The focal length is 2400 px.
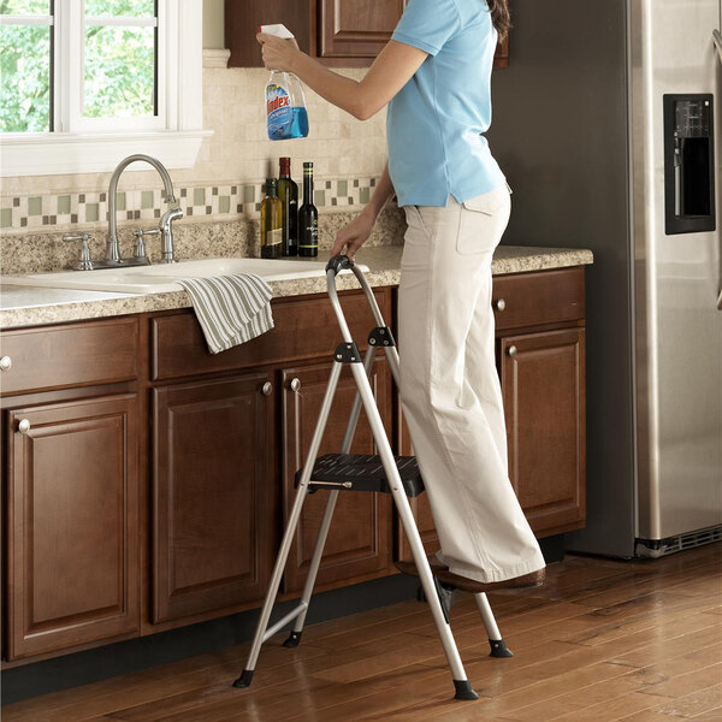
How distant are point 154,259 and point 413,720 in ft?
6.01

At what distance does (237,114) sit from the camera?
21.6ft

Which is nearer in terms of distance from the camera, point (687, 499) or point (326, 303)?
point (326, 303)

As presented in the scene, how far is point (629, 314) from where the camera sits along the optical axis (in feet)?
22.7

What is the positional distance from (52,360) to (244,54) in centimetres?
178

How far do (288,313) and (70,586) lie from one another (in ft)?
3.01

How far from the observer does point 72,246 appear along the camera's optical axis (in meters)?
5.97

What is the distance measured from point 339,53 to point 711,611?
1.76 meters

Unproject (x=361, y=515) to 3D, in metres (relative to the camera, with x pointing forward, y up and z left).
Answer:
(6.06, -0.39, 0.00)

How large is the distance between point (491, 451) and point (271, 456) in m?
0.69

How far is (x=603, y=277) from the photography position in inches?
275

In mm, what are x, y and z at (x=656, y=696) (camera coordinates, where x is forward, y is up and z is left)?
(5134, -717, -632)

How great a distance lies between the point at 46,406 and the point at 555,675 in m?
1.32

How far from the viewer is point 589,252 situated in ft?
22.8

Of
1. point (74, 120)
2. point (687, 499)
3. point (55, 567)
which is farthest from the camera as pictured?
point (687, 499)

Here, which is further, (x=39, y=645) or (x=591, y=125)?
(x=591, y=125)

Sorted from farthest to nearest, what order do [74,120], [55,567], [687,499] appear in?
[687,499]
[74,120]
[55,567]

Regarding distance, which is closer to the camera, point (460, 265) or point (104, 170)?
point (460, 265)

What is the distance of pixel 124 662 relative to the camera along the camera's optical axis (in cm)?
545

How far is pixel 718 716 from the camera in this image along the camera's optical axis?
16.1 ft

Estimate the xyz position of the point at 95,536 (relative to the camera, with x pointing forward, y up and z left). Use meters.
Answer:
(5.10, -0.37, 0.56)

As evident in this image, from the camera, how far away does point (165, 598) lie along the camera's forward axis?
5.35 m

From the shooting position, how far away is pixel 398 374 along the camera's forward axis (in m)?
5.32
